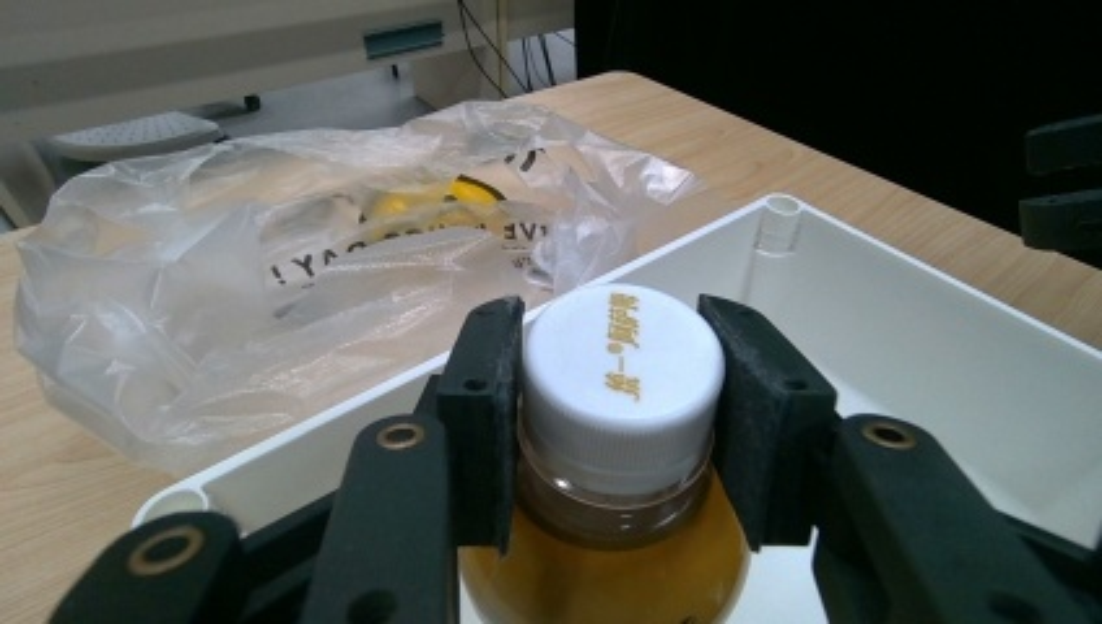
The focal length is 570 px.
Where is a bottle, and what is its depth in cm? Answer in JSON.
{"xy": [630, 552], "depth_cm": 7.8}
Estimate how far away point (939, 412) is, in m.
0.256
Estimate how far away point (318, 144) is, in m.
0.325
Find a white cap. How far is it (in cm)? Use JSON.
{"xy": [632, 425], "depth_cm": 7.0}
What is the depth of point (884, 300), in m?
0.259
